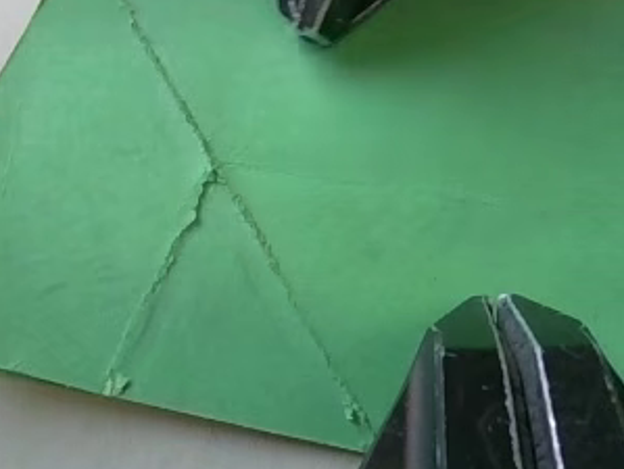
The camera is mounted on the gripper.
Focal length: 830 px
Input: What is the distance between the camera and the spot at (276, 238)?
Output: approximately 10.9 cm
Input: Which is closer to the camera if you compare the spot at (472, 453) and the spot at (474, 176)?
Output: the spot at (472, 453)
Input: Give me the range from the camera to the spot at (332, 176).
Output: approximately 11.3 cm
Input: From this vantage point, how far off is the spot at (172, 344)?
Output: approximately 10.5 cm
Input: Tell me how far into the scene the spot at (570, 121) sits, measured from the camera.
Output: approximately 11.0 cm
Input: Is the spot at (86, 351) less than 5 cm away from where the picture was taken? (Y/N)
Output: N
